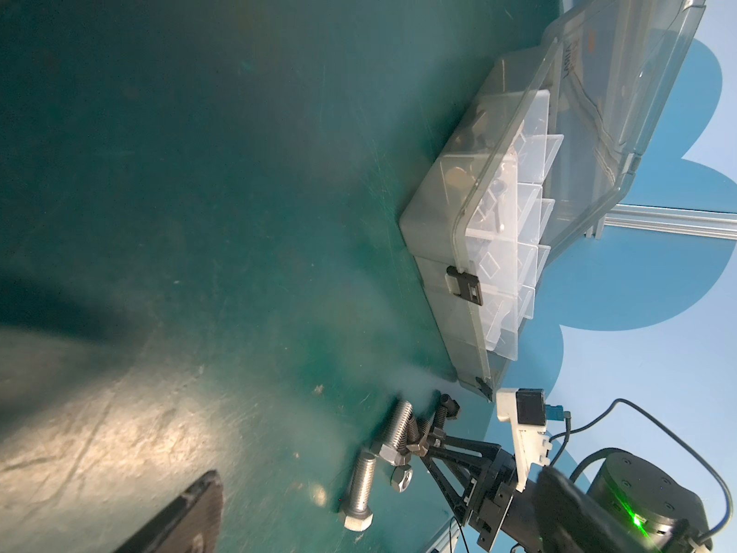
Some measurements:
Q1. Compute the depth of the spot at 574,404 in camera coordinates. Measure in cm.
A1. Looks like 62 cm.

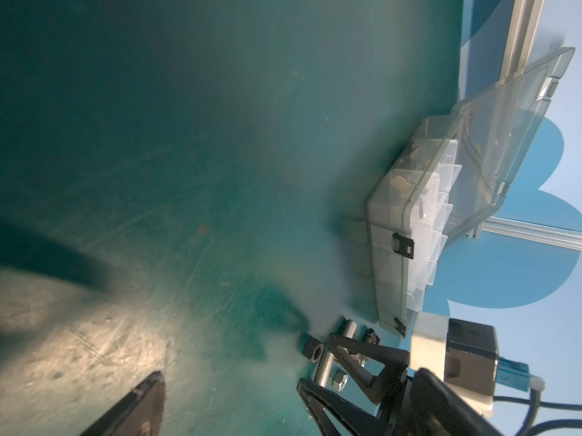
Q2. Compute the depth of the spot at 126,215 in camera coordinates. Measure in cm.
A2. Looks like 10 cm.

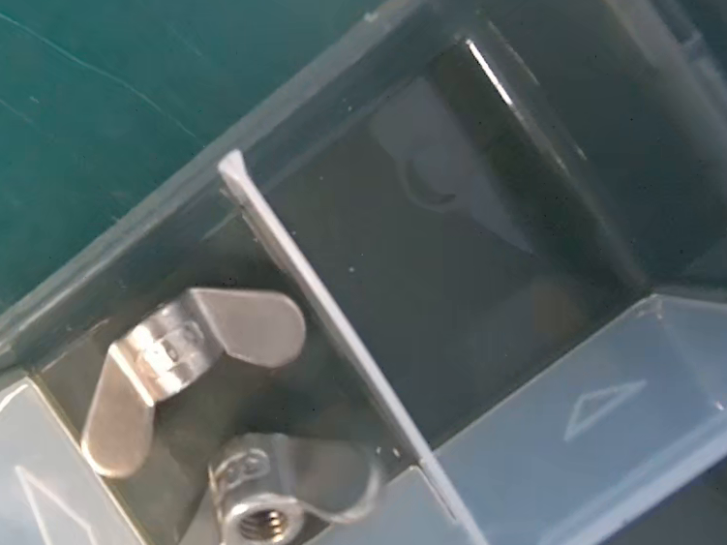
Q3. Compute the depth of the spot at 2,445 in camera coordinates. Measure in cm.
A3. Looks like 11 cm.

